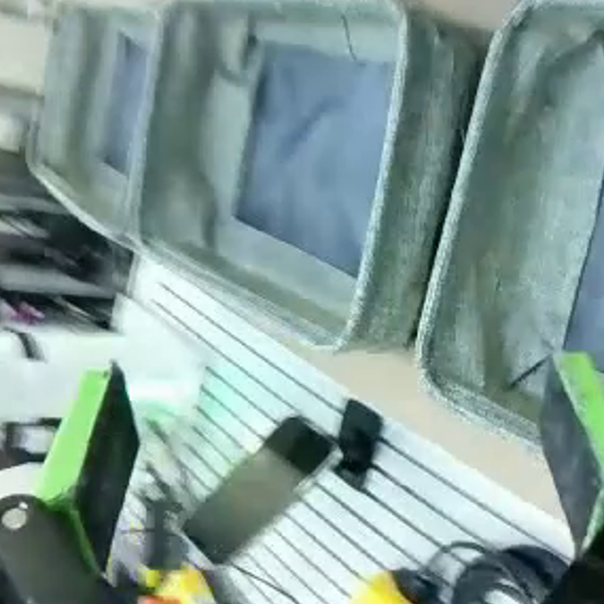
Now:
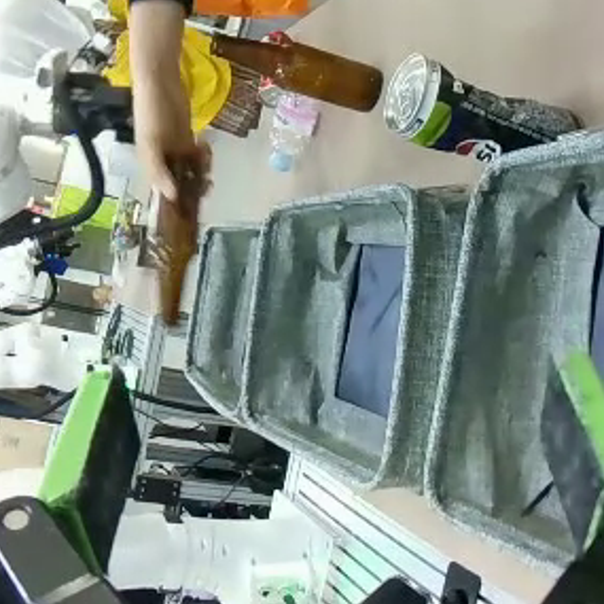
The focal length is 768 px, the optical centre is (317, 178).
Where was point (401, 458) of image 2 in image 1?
[368, 320]
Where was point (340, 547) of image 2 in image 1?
[207, 368]
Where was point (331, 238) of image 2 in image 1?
[238, 34]
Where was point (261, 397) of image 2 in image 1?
[152, 218]
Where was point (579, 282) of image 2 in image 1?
[592, 142]
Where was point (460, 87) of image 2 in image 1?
out of view
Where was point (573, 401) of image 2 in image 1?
on the gripper
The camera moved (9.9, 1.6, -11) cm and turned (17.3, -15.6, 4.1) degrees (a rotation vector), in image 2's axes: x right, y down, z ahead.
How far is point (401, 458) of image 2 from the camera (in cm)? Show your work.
Match in image 1: (368, 320)
Lens distortion: too large to triangulate
Depth: about 49.0 cm
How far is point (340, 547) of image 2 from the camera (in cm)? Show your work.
Match in image 1: (207, 368)
Lens distortion: too large to triangulate
Depth: about 95.2 cm
